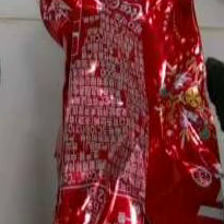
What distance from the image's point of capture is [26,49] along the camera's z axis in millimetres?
162

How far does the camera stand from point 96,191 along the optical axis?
9.7 centimetres

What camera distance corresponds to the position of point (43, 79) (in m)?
0.16

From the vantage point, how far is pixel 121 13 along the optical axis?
122 mm

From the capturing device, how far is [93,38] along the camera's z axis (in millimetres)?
117

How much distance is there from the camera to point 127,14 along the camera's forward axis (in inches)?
4.80

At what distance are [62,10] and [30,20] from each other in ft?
0.17

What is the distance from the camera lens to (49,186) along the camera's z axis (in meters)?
0.13

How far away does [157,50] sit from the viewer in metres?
0.12

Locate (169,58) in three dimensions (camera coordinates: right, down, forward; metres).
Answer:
(0.019, -0.014, 0.121)

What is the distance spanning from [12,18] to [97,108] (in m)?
0.09

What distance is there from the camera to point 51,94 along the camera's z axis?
0.15 meters

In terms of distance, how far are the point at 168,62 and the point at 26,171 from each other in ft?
0.20

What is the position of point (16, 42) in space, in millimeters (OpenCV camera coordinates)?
(-45, -25, 164)

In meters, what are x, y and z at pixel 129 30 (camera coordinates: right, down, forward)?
(0.006, -0.021, 0.120)

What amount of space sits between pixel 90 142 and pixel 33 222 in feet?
0.13
